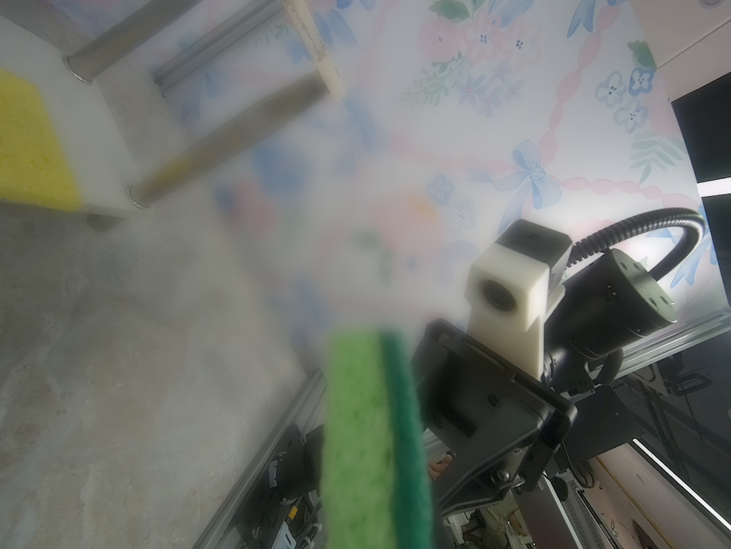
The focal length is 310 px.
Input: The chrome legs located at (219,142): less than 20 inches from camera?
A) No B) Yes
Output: B) Yes
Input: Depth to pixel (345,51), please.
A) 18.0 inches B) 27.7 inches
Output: B) 27.7 inches
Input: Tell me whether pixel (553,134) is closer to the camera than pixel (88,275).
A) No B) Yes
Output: A) No
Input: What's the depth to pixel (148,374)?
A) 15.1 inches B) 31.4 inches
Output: A) 15.1 inches
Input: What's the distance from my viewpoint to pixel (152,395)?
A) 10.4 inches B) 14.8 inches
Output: B) 14.8 inches
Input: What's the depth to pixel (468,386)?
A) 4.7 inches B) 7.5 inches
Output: B) 7.5 inches
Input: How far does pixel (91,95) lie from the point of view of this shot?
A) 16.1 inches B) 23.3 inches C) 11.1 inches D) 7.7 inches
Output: A) 16.1 inches
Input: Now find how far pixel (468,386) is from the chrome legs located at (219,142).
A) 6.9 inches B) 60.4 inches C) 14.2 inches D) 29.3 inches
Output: C) 14.2 inches
